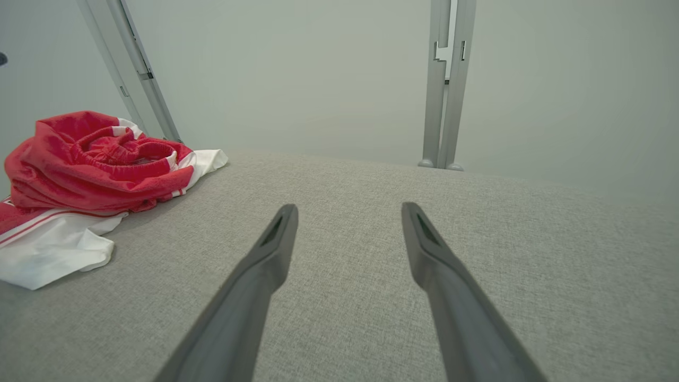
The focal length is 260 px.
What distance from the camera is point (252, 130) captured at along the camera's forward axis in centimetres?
89.2

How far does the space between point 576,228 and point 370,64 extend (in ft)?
1.73

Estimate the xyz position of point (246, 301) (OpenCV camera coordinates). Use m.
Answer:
(-0.024, 0.029, 0.068)

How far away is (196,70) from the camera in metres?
0.86

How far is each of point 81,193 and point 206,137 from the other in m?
0.81

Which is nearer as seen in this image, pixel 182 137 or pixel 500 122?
pixel 500 122

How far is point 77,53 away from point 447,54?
1.08 metres

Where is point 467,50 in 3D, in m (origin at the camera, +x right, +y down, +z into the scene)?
(0.252, -0.279, 0.513)

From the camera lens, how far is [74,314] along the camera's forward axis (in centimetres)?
20.9

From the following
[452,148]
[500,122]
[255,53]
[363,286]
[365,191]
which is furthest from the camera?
[255,53]

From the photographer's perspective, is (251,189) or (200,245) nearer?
(200,245)

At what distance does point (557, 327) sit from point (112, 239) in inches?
16.21

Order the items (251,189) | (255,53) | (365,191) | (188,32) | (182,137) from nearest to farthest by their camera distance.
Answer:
(365,191) → (251,189) → (255,53) → (188,32) → (182,137)

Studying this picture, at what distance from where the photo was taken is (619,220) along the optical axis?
234mm

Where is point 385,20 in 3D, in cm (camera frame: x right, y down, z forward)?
(9.9, -36.4, 55.4)

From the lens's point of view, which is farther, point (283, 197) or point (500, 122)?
point (500, 122)

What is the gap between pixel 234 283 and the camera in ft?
0.23

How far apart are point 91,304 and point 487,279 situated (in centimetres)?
32.4

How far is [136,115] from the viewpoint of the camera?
951mm

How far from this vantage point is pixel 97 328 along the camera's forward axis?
0.20 meters

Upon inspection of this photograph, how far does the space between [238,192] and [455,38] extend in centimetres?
50.3

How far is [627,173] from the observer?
492 mm

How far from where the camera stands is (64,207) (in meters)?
0.28
